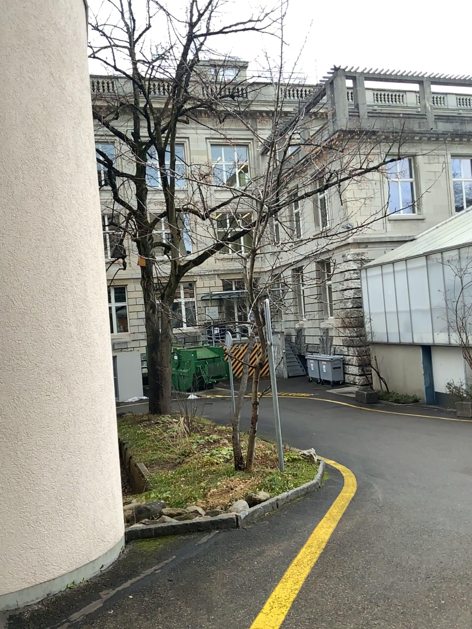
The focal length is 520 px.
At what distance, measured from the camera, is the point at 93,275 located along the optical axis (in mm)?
4012

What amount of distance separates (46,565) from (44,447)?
739 mm

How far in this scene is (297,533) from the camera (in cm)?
422

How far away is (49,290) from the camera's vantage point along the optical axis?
11.4 ft

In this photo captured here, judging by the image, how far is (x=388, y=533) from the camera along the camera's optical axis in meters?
4.08

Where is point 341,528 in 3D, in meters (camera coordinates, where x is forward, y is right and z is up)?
(4.24, 0.86, -1.79)

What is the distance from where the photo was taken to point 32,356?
331 centimetres

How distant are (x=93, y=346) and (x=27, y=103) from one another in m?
1.73

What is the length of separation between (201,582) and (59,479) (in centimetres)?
115

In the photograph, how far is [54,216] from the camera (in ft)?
11.7

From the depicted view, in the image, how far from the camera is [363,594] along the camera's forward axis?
10.3ft

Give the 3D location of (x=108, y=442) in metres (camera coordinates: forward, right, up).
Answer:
(3.92, -0.95, -1.01)

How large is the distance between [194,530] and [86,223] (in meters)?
2.71

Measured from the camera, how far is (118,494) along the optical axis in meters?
3.96

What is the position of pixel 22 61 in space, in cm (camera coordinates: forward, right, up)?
(343, -139, 161)

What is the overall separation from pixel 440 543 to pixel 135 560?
2.24 metres

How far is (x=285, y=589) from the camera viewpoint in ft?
10.6
